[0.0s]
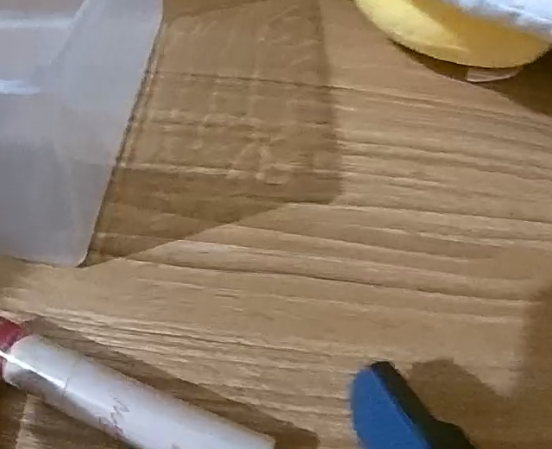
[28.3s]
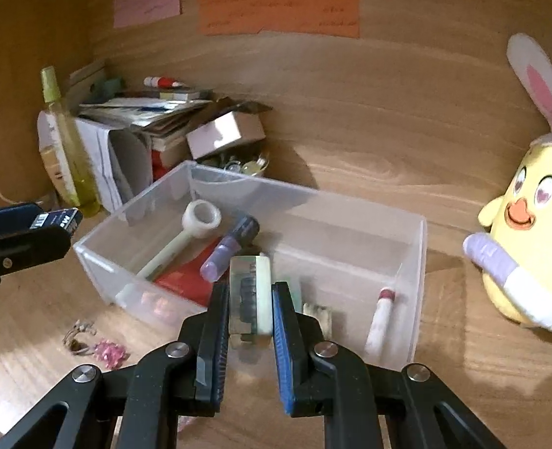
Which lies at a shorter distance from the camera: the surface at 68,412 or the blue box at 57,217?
the surface at 68,412

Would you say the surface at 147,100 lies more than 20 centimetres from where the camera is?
yes

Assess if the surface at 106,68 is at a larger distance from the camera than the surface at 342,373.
yes

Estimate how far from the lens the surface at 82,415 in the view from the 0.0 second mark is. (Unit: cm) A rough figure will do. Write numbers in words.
twelve centimetres

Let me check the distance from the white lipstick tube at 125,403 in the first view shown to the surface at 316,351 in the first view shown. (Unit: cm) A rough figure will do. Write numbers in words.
six centimetres

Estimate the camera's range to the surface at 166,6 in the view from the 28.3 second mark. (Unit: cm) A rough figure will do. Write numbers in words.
thirty-three centimetres

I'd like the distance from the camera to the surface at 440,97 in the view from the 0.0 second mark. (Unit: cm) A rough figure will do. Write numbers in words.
twenty-three centimetres

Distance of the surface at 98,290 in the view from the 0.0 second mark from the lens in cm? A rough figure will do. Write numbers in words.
fifteen centimetres

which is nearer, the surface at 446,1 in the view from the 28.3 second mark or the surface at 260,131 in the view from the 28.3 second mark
the surface at 446,1 in the view from the 28.3 second mark

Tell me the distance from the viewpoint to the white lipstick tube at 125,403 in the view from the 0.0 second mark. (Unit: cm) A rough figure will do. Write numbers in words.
twelve centimetres

